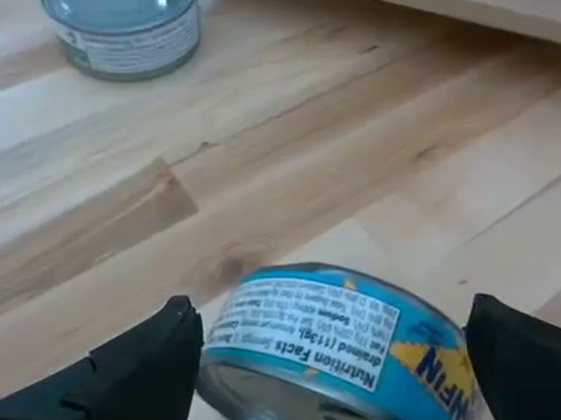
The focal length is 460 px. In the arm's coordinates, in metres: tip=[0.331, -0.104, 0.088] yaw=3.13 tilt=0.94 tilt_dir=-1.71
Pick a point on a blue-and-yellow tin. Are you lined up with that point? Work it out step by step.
Blue-and-yellow tin: at (329, 364)
Going straight down, the gripper lands at: (333, 320)
Offset right in the image ≈ -0.002 m
Offset up in the image ≈ -0.011 m
Image right, in the arm's axes = (cos(yaw), sin(yaw)) = (cos(3.13), sin(3.13)) = (-1.000, 0.012)
Image up, in the arm's axes = (-sin(yaw), cos(yaw)) = (-0.012, -1.000)
Move = offset right × image right + offset up × image up = -0.002 × (-1.000, 0.012) + (-0.011) × (-0.012, -1.000) = (0.002, 0.011) m
Target = tip + move = (0.331, -0.104) + (0.002, 0.011) = (0.333, -0.093) m
Length of the move = √(0.002² + 0.011²) = 0.011 m
Lined up (within 0.02 m)? 0.011 < 0.02, so yes
